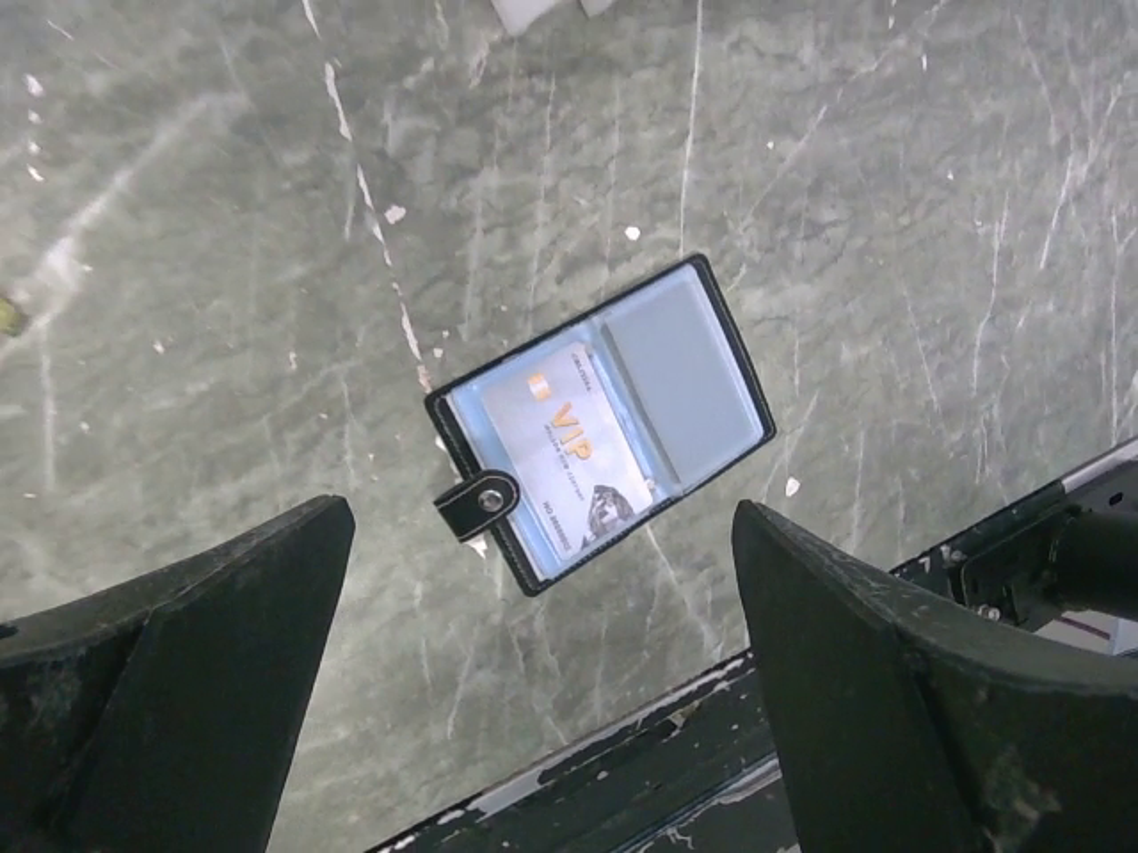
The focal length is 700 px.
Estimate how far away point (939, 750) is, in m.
0.067
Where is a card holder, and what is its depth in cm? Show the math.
Position in the image: (603, 418)
Endpoints: (544, 332), (644, 522)
Apparent span = √((644 − 544)² + (522 − 332)²) = 215 px
Actual span ≈ 10.1 cm
Distance = focal length × actual span / apparent span = 700 × 10.1 / 215 = 32.9 cm
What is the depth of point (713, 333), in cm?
34.3
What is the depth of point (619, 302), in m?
0.327
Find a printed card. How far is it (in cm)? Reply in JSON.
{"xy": [566, 443], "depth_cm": 31.5}
